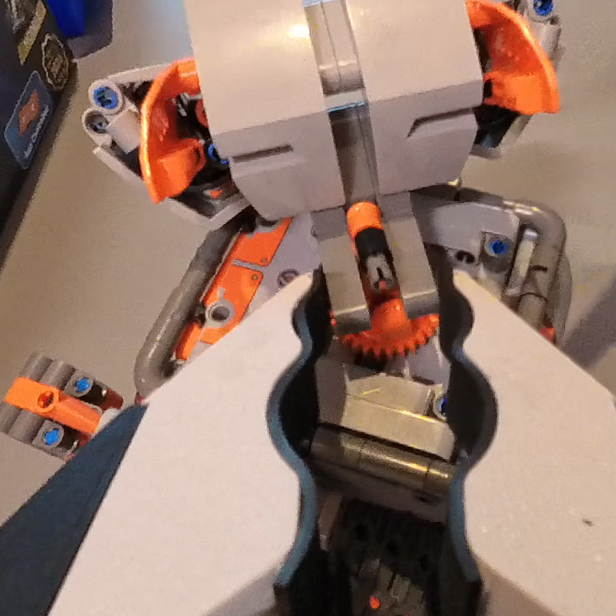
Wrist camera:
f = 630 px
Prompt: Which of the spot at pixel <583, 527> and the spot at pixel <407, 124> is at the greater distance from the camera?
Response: The spot at pixel <407, 124>

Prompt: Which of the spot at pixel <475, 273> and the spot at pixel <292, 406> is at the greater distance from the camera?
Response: The spot at pixel <475, 273>

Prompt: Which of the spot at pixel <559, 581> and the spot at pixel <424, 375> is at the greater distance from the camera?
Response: The spot at pixel <424, 375>

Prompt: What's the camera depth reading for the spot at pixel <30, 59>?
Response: 379 mm

